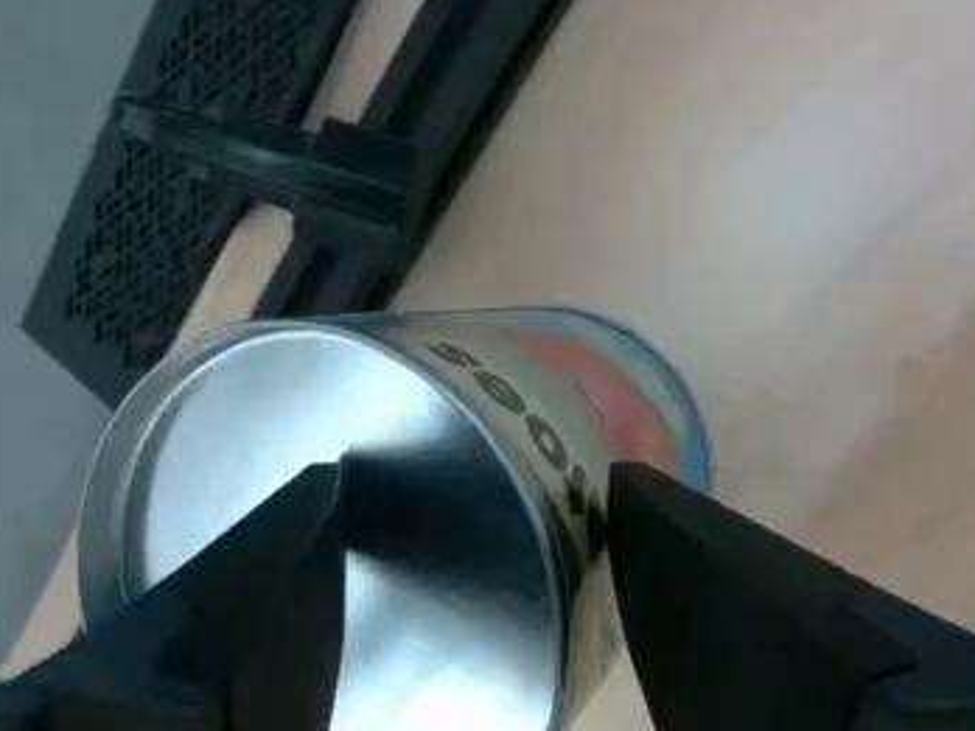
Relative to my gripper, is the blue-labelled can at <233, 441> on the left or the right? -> left
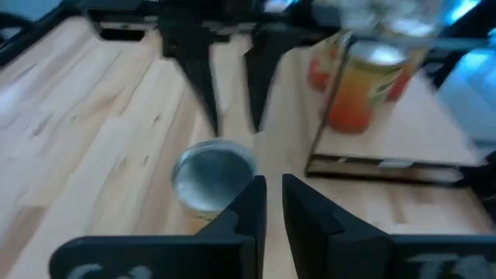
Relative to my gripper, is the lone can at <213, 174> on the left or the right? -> left
